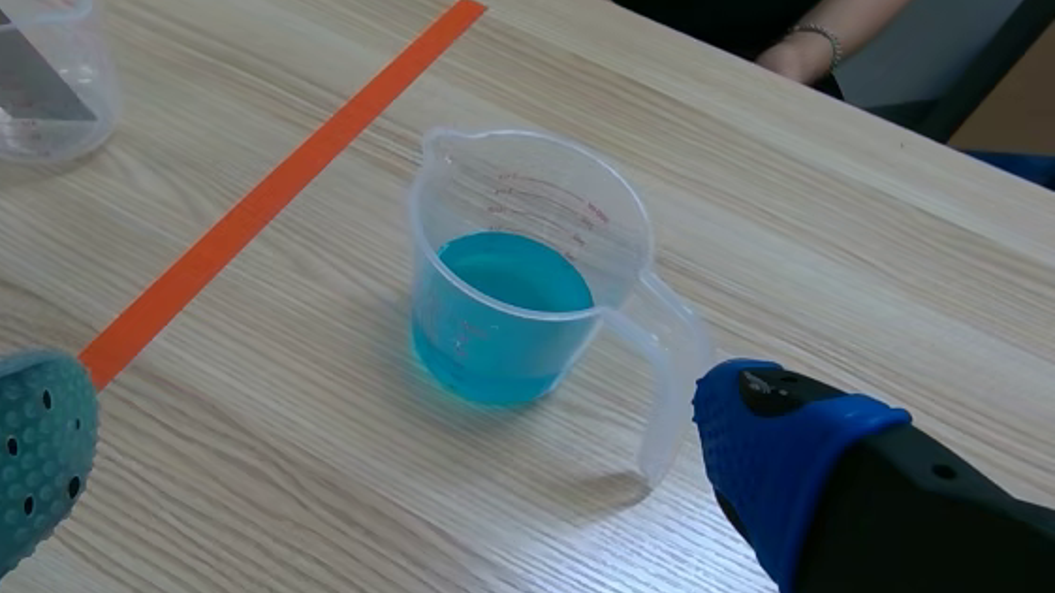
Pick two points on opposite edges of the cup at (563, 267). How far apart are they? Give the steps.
Real span ≈ 10.7 cm
Endpoints: (500, 403), (611, 166)
Apparent span = √((611 − 500)² + (403 − 166)²) = 262 px
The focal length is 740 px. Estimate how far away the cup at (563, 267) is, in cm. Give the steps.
Depth = focal length × real span / apparent span = 740 × 10.7 / 262 = 30.2 cm
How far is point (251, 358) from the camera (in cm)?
32.5
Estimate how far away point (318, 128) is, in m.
0.408
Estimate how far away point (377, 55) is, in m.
0.449
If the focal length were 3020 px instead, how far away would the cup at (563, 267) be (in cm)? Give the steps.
Depth = focal length × real span / apparent span = 3020 × 10.7 / 262 = 123.3 cm
